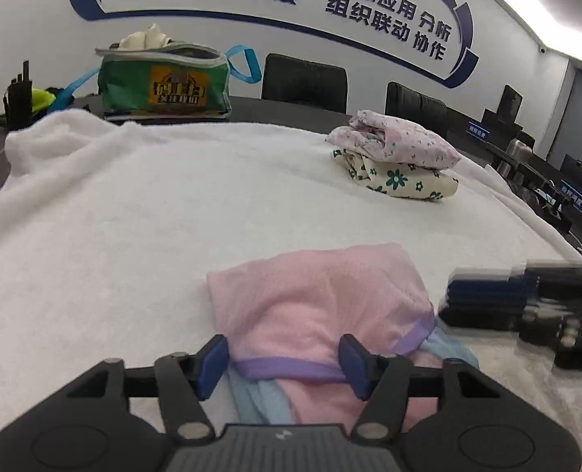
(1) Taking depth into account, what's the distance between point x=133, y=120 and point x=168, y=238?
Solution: 43.4 cm.
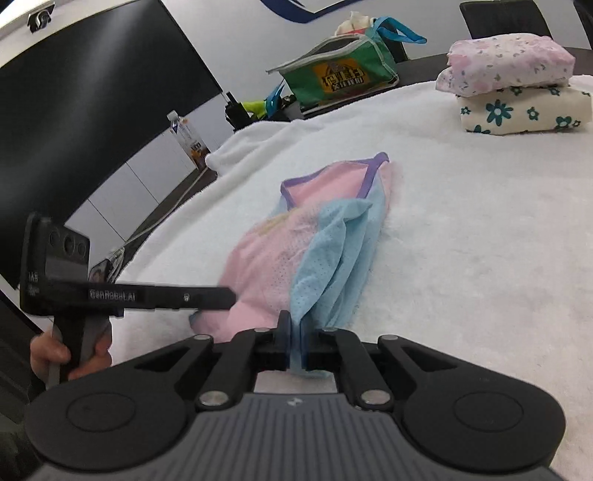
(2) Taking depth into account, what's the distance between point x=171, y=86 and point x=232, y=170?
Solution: 217.0 cm.
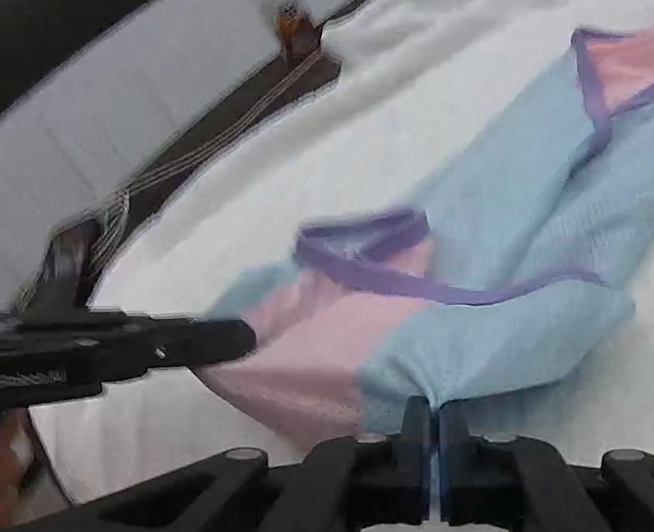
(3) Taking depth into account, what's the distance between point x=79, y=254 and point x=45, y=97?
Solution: 154.9 cm.
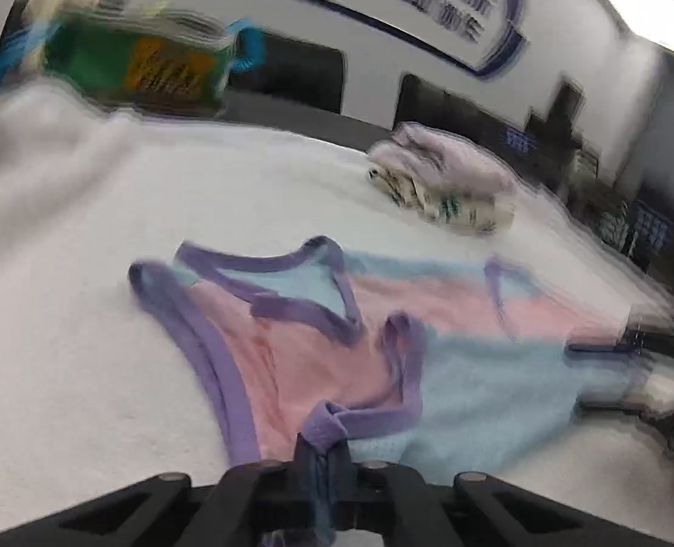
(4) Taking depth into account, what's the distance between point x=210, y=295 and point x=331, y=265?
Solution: 11.7 cm.
